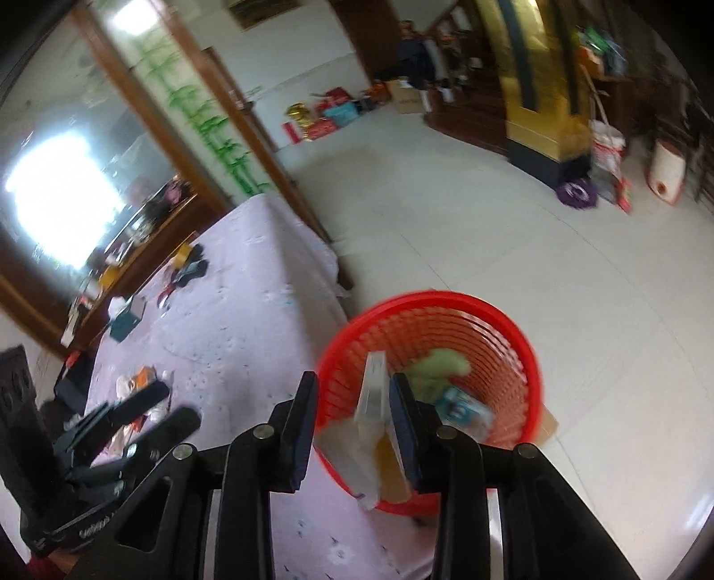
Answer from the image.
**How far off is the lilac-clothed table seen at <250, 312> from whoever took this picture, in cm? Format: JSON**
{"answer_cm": 41.3}

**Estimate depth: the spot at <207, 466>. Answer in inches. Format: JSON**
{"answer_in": 2.5}

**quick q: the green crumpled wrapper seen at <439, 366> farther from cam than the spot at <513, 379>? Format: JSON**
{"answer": true}

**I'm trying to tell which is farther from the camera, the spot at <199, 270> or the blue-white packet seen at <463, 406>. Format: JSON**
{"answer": "spot at <199, 270>"}

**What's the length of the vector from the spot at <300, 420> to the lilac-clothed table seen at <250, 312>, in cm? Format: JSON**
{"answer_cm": 35.7}

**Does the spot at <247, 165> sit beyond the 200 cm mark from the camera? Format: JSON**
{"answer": false}

